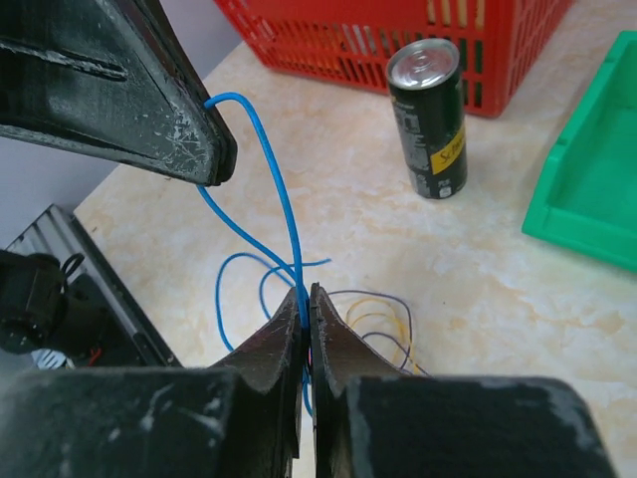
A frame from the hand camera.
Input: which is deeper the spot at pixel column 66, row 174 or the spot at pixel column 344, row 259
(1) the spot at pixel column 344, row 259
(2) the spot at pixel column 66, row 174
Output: (2) the spot at pixel column 66, row 174
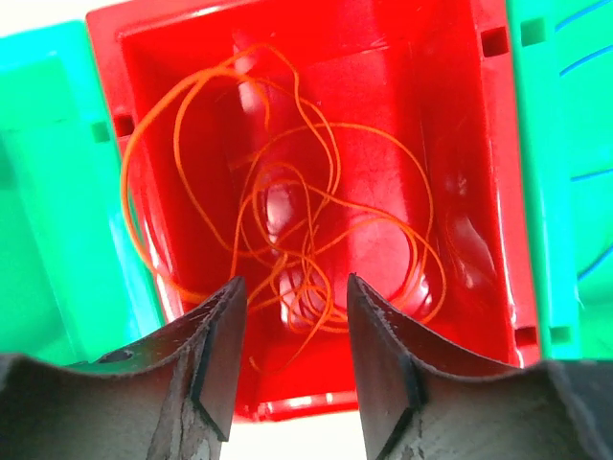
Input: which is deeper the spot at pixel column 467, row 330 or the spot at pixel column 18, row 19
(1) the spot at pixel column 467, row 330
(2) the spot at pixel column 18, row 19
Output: (2) the spot at pixel column 18, row 19
